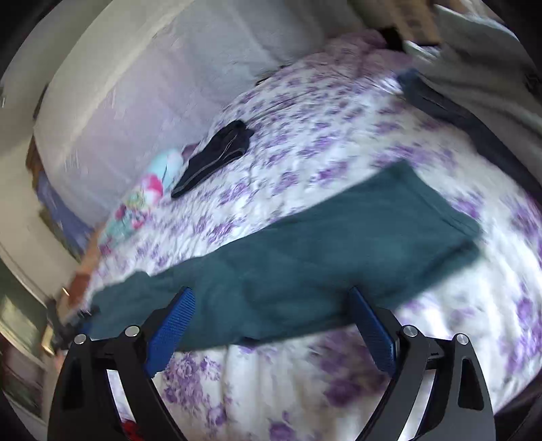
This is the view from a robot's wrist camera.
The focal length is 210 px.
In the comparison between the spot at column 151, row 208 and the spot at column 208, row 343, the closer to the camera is the spot at column 208, row 343.
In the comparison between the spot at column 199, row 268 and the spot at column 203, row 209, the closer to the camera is the spot at column 199, row 268.
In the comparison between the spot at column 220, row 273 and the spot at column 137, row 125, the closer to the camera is the spot at column 220, row 273.
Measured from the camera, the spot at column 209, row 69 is 24.1 inches away.
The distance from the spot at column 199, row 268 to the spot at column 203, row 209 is 6.9 inches.
